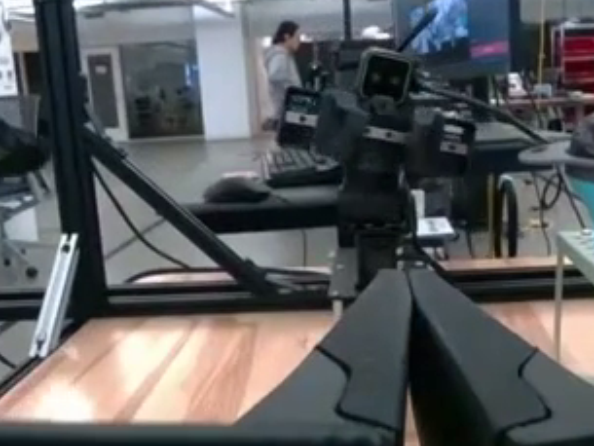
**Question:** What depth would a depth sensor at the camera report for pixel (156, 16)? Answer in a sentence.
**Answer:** Pixel (156, 16) sits about 4831 millimeters away.

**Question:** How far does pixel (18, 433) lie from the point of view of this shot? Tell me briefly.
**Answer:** About 37 millimeters from the camera.

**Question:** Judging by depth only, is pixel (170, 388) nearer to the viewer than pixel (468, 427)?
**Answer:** no

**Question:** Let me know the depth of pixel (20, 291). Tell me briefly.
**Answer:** Depth: 861 millimeters.

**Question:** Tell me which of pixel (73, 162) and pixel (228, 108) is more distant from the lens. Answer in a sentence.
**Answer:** That's pixel (228, 108).

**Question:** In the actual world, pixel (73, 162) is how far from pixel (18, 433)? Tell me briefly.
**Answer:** Best guess: 771 millimeters.

